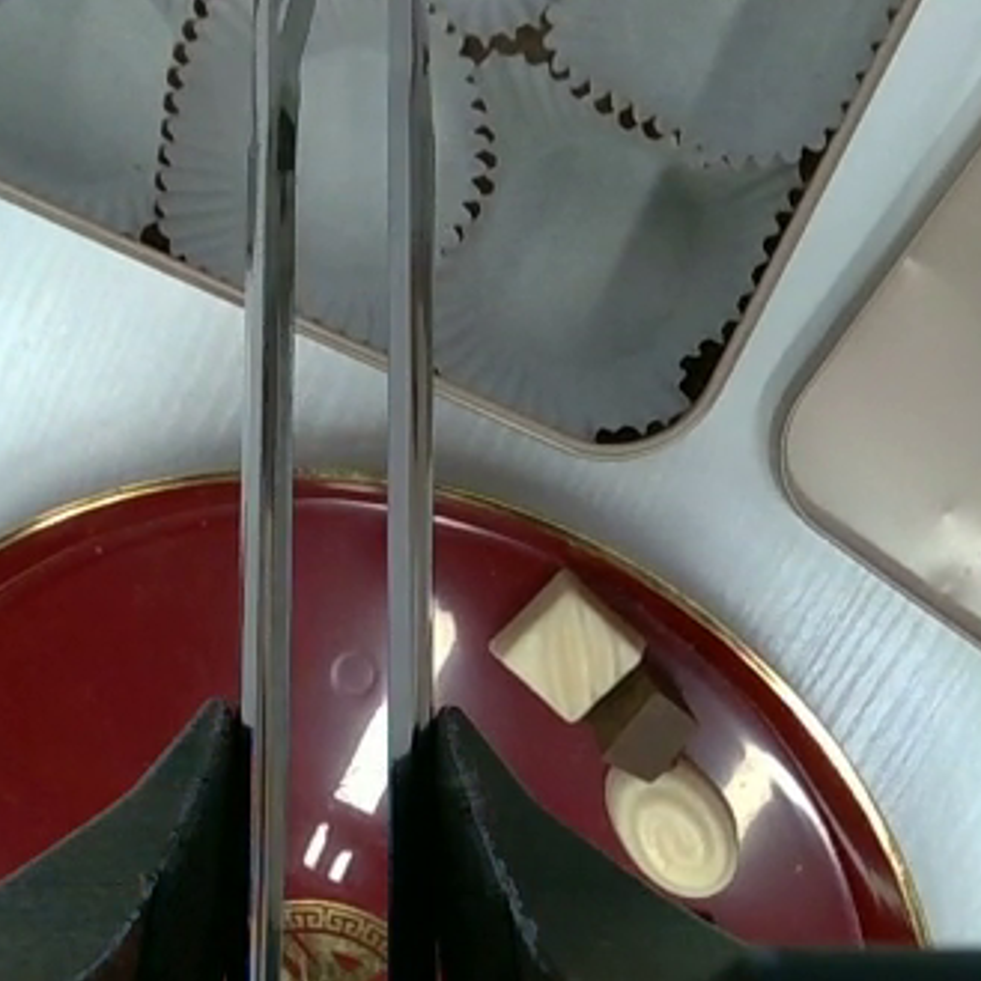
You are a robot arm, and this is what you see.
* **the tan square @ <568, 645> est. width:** 2.6 centimetres
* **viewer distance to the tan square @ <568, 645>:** 26.4 centimetres
